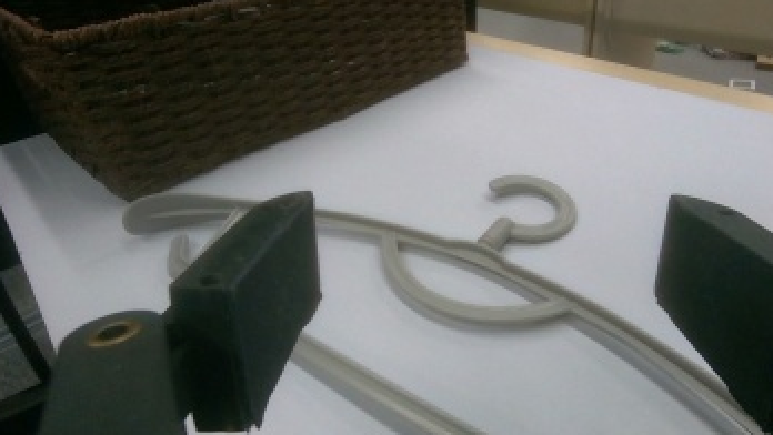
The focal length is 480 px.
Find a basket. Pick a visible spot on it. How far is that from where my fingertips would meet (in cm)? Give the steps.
Where the fingertips would meet: at (481, 223), depth ≈ 11.2 cm
Basket: at (249, 54), depth ≈ 37.9 cm
Ahead = object depth − fingertip depth = 37.9 − 11.2 = 26.7 cm
Right of the fingertips ≈ -16.1 cm
Down from the fingertips ≈ -11.4 cm
Total distance = √(ahead² + right² + down²) = √(26.7² + (-16.1)² + (-11.4)²) = 33.2 cm
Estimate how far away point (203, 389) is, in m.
0.07
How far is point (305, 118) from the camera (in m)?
0.43
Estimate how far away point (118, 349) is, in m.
0.06
